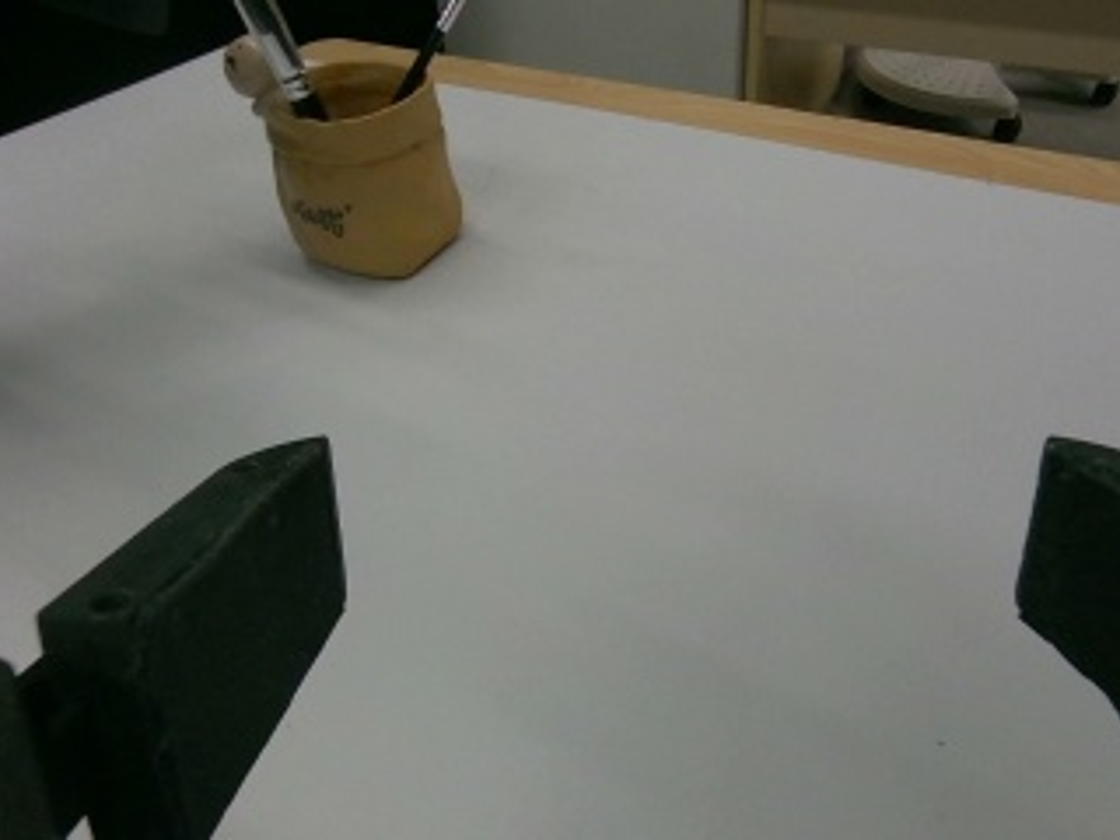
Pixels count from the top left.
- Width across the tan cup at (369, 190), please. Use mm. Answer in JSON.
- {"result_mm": 79}
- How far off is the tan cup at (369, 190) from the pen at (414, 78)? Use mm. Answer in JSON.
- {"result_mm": 55}
